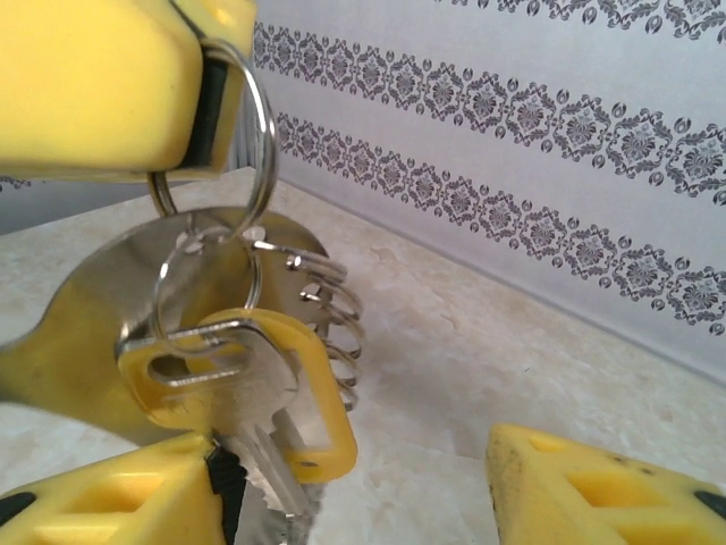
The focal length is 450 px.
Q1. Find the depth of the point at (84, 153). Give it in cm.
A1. 5.1 cm from the camera.

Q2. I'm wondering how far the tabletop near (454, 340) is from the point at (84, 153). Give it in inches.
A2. ~18.3 in

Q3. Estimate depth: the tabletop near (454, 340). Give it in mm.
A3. About 490 mm.

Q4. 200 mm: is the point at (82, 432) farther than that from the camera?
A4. Yes

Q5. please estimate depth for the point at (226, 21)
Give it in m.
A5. I'd say 0.062 m.

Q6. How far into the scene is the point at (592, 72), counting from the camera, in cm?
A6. Maybe 46.6 cm.

